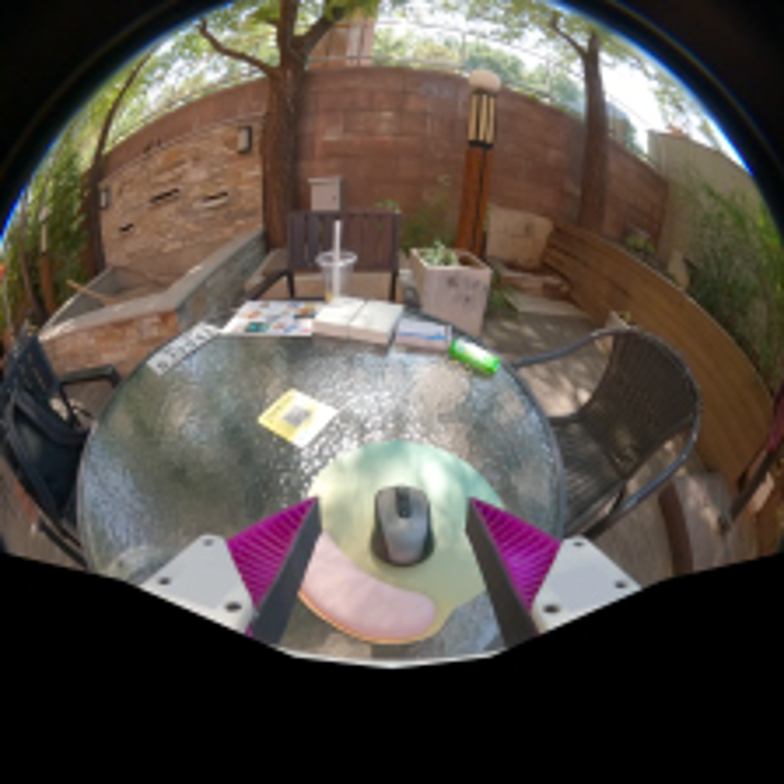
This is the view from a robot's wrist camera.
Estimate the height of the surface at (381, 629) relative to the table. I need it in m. 0.018
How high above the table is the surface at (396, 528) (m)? 0.040
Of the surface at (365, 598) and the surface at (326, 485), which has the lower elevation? surface at (326, 485)
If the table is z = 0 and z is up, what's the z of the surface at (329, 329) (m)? 0.018
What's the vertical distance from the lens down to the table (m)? 0.305
